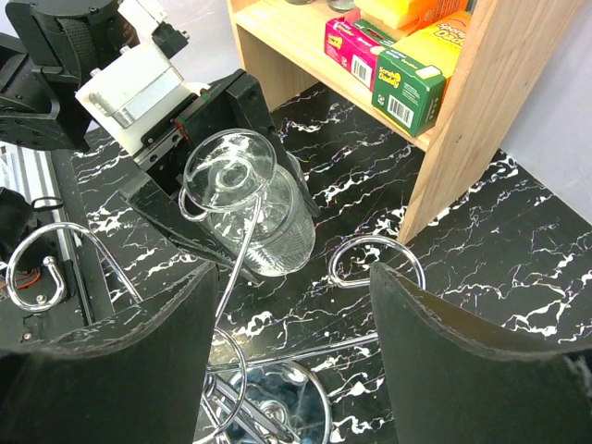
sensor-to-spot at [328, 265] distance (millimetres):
554
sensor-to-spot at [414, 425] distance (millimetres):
94
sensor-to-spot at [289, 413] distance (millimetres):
441
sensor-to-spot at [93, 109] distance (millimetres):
196
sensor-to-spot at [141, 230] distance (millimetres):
608
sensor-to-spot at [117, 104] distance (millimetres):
190
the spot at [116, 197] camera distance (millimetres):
648
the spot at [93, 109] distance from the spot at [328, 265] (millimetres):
410
